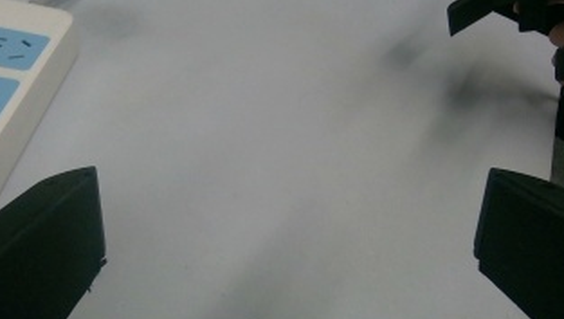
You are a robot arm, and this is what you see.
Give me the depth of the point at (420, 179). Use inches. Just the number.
10.9

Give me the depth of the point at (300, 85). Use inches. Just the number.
12.1

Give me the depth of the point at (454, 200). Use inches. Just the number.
10.8

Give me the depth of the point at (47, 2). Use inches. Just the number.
11.4

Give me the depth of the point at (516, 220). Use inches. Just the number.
3.1

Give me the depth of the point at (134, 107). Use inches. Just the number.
9.7

